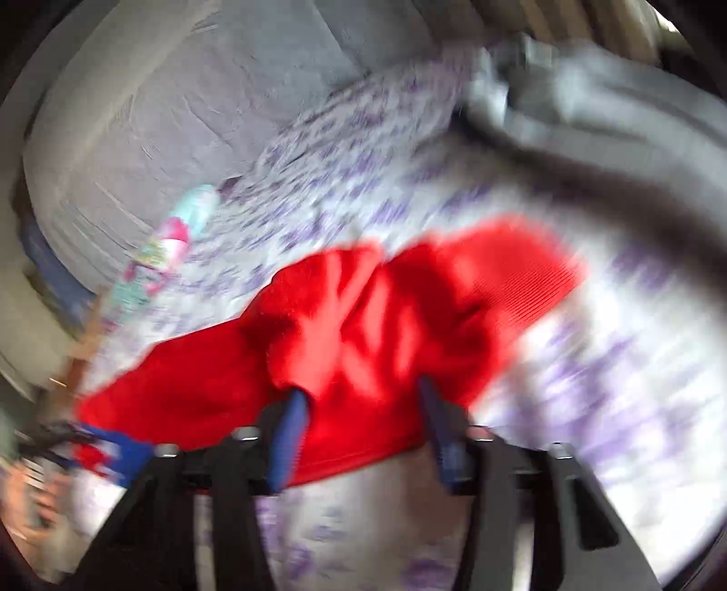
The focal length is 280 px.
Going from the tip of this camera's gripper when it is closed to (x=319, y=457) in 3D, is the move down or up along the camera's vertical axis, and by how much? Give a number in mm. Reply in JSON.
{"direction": "down", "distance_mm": 29}

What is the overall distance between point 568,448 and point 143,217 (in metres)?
1.25

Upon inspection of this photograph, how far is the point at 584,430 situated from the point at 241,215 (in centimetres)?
71.8

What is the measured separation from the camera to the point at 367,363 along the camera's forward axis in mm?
127

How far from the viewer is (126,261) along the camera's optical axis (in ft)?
2.92

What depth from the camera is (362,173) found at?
0.37 meters

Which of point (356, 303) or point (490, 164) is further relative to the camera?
point (490, 164)

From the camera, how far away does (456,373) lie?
0.11m

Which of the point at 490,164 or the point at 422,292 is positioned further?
the point at 490,164

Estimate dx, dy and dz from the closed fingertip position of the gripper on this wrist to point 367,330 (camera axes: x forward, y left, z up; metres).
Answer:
(0.005, 0.000, 0.026)

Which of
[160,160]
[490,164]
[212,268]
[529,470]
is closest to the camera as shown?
[529,470]

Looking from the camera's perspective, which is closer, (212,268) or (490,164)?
(490,164)

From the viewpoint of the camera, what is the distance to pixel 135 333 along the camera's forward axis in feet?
1.37

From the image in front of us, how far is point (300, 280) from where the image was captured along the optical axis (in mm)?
154

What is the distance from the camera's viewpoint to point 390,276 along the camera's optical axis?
155 mm

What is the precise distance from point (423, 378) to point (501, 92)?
29.7 centimetres

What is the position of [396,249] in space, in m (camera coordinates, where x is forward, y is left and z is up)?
(0.201, -0.023, 0.043)

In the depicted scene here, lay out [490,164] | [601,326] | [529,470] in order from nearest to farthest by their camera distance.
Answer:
[529,470]
[601,326]
[490,164]

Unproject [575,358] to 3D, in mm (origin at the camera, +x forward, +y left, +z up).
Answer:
(87, -83, -20)

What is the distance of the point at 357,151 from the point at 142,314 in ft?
1.90

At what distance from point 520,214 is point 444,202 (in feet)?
0.24

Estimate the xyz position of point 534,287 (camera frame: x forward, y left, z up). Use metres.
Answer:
(0.111, -0.077, 0.010)

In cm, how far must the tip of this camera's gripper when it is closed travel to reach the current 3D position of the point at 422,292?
5.3

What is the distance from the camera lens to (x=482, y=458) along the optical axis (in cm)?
6.5

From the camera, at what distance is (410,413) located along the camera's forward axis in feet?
0.36

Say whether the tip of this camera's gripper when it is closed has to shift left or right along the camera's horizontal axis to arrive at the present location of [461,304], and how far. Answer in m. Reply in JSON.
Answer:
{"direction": "right", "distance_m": 0.042}

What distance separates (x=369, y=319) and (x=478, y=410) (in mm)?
68
